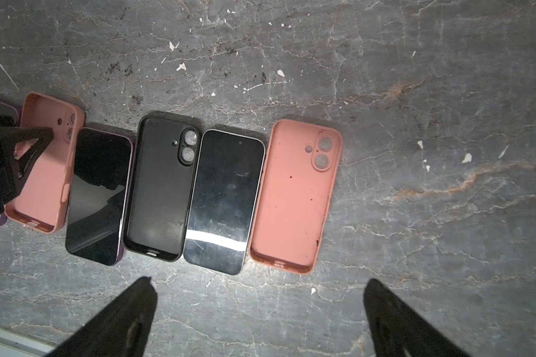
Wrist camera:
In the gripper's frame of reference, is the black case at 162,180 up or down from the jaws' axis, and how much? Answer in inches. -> Down by 1.5 in.
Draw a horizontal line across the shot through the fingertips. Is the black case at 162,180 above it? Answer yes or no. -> Yes.
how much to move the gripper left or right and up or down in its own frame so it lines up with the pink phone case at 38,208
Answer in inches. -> Left by 10.9 in / down by 3.0 in.
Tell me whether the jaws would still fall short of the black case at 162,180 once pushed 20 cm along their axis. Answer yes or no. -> No.
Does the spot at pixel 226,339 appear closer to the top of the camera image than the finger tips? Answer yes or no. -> No.
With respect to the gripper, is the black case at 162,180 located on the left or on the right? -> Left.
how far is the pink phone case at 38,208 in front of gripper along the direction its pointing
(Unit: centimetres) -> Approx. 15.0 cm.
